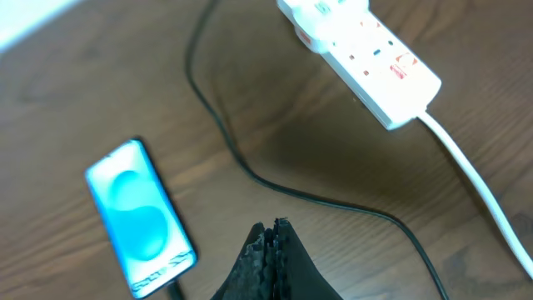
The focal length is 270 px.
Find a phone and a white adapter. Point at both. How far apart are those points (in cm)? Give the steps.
Phone: pixel (154, 250), depth ≈ 26.7 cm
White adapter: pixel (386, 74), depth ≈ 25.4 cm
Offset in the image plane ≈ 28.2 cm
Depth offset = 26.7 − 25.4 = 1.3 cm
Total distance = √(offset in the image plane² + depth offset²) = √(28.2² + 1.3²) = 28.2 cm
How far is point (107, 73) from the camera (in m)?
0.344
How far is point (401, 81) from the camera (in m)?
0.249
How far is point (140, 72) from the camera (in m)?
0.336
